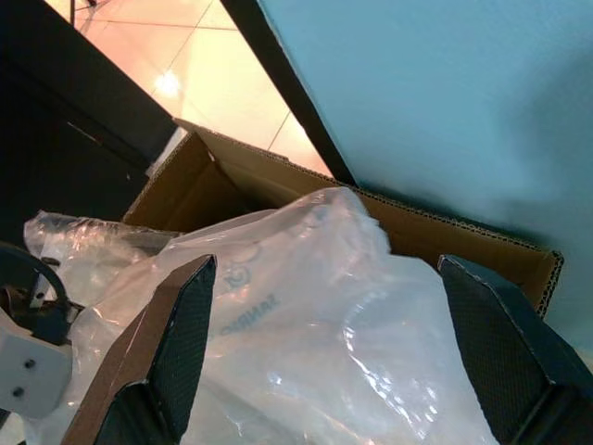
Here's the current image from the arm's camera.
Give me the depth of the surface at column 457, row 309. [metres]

Looks like 0.101 metres.

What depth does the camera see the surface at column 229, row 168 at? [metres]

The camera is 0.536 metres from the surface at column 229, row 168.

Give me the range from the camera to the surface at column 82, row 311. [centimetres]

The surface at column 82, row 311 sits about 23.3 centimetres away.

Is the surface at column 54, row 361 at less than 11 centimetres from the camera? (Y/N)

N

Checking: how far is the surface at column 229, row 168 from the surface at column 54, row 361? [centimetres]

Estimated: 36.2 centimetres.

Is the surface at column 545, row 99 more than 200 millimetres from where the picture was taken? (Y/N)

N

